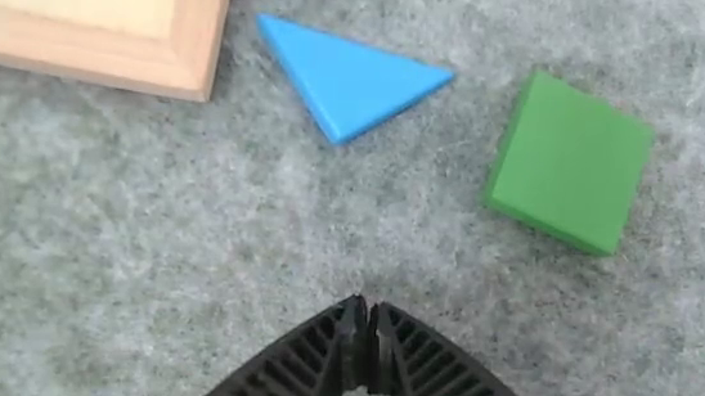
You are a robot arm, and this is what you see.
**Question:** What's the grasp width for the green square (meters)? No need to be exact.
**Answer:** 0.04 meters

**Question:** I want to know how far the tray is from the camera. I need it in meters. No need to be exact.
**Answer:** 0.13 meters

